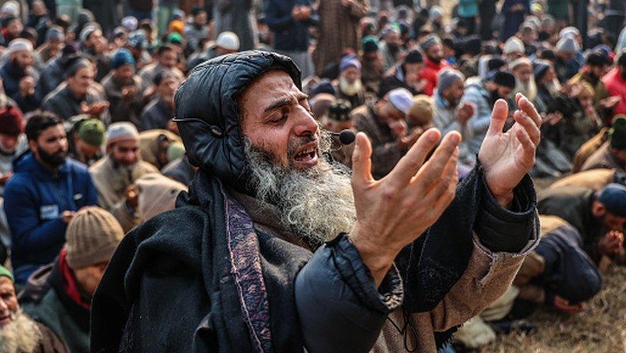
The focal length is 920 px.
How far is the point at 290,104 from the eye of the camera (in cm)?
210

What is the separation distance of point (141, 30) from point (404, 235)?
561 inches

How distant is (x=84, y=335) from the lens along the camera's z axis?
4552 millimetres

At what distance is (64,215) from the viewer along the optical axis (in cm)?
557

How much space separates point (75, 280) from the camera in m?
4.56

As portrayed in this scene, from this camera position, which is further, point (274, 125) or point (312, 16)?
point (312, 16)

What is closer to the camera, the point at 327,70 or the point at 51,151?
the point at 51,151

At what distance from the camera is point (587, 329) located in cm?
574

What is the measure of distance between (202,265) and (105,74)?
35.9 feet

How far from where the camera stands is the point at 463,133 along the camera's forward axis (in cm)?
910

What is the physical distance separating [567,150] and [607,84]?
1.41 metres

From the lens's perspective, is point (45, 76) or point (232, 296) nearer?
point (232, 296)

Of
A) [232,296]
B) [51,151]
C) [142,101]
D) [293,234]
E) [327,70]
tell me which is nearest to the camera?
[232,296]

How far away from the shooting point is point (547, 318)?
19.4 feet

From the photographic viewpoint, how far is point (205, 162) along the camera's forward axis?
2075 millimetres

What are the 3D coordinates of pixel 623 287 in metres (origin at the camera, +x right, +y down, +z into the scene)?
(2.12, 0.76, 6.30)

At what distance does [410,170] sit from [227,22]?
11587 mm

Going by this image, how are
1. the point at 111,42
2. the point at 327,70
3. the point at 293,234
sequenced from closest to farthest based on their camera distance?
the point at 293,234, the point at 327,70, the point at 111,42

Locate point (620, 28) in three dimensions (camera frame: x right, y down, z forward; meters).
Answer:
(6.62, -3.18, 19.90)

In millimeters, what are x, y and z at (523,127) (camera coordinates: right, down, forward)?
(433, -101, 1900)

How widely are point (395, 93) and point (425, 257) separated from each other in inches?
255

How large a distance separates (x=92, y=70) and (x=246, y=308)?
8610 millimetres

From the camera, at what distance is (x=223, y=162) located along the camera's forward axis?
2.05 metres
